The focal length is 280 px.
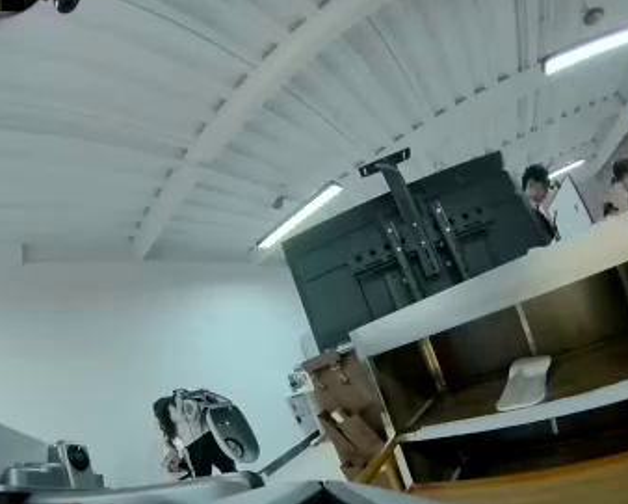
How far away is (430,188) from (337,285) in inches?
25.88

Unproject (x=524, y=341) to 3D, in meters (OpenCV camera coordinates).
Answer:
(0.710, 0.256, 0.771)

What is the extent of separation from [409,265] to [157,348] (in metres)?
2.557

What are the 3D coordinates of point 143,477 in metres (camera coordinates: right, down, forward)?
(-1.540, 1.822, 1.699)

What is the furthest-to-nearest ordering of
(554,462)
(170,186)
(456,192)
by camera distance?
(170,186) → (456,192) → (554,462)

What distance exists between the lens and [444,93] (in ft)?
8.975

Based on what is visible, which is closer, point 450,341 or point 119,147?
point 450,341

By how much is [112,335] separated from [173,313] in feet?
2.292

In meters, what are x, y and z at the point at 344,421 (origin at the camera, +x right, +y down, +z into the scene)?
(0.082, 0.447, 0.654)

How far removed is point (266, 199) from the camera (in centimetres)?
330.0

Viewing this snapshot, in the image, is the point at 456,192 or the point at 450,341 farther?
the point at 456,192

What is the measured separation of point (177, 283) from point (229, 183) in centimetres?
128.1

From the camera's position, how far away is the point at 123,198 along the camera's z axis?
7.699 ft

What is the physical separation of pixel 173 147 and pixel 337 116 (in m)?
1.424

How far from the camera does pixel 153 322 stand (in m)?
2.638

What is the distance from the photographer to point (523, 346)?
2.531 ft

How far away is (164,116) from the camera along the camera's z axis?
1.943 metres

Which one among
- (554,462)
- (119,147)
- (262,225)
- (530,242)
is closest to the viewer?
(554,462)

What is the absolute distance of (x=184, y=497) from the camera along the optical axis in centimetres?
7.8

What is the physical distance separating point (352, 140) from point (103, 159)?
88.73 inches

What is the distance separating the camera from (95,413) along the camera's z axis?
178.8cm

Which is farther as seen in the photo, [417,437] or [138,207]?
[138,207]

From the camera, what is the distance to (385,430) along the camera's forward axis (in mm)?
610
